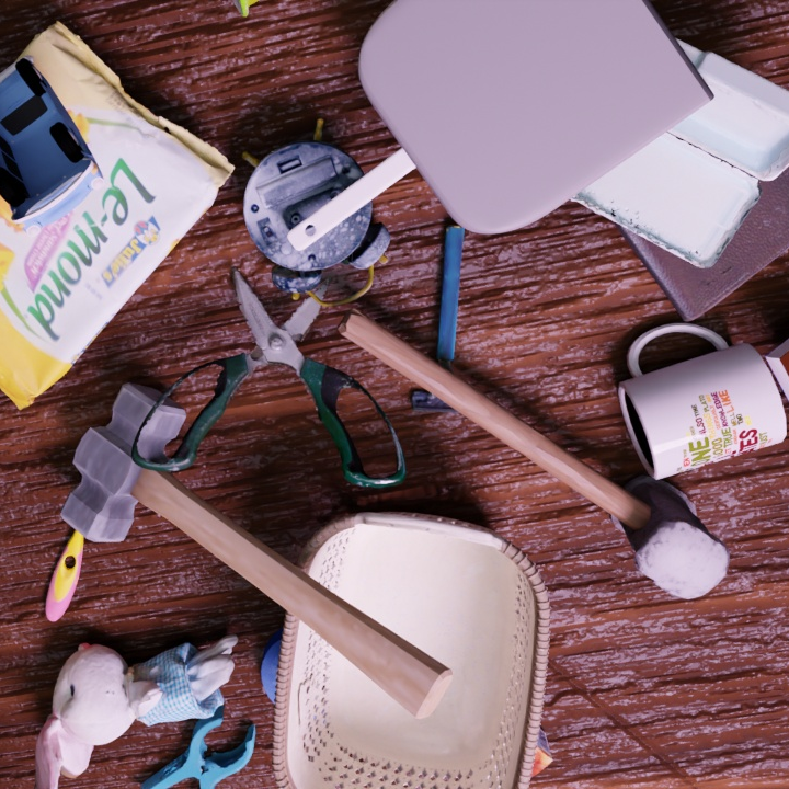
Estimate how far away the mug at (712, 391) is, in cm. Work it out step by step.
Edges: (624, 422), (773, 376)
Physical size ~ 11.3 cm
Size in the image = sqrt((773 - 624)**2 + (422 - 376)**2) = 156 px
Focal length ~ 1010 px
Depth = focal length * physical size / size in the image = 1010 * 11.3 / 156 = 73.2 cm
